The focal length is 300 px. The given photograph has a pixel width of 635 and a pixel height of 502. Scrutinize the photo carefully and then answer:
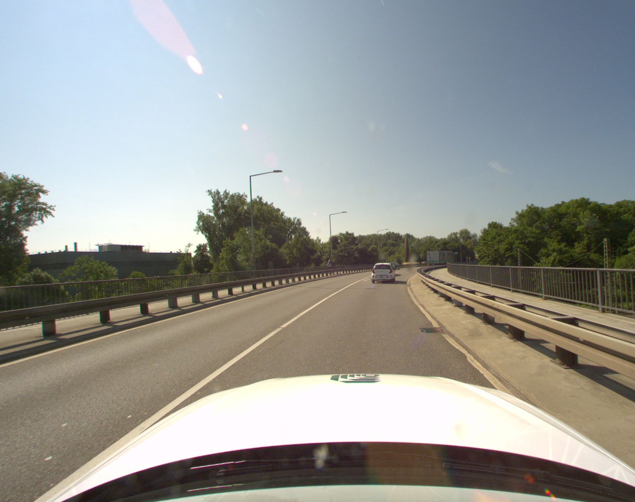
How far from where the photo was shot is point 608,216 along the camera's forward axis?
70.1m

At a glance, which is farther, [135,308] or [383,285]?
[383,285]

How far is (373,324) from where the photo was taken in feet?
23.2

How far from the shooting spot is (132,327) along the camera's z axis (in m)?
7.78

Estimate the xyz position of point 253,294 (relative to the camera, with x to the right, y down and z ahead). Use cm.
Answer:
(-310, 212, 1516)

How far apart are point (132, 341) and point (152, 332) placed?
2.92 ft

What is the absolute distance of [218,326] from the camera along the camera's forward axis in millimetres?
7538

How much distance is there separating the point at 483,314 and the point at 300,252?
7150 cm

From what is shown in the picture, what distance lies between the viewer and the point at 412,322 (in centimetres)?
708

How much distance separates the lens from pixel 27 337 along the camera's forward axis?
6.64m

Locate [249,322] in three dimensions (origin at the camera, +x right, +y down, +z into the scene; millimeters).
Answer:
(-1736, 1850, 7995)

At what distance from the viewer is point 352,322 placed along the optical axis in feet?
24.4

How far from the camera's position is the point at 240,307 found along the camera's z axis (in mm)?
10623

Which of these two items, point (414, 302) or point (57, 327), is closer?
point (57, 327)

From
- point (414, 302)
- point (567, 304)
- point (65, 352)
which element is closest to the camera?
point (65, 352)

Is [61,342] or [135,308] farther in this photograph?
[135,308]

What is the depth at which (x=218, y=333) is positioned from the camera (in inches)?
262

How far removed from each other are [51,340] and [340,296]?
29.9 feet

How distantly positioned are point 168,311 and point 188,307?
0.63 metres

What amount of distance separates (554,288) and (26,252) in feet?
369

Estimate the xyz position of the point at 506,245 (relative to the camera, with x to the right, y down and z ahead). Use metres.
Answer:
(44.37, -1.26, 65.35)

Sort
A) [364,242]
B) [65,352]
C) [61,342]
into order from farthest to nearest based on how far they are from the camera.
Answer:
[364,242], [61,342], [65,352]

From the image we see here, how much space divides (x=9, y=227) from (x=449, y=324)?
4047 inches
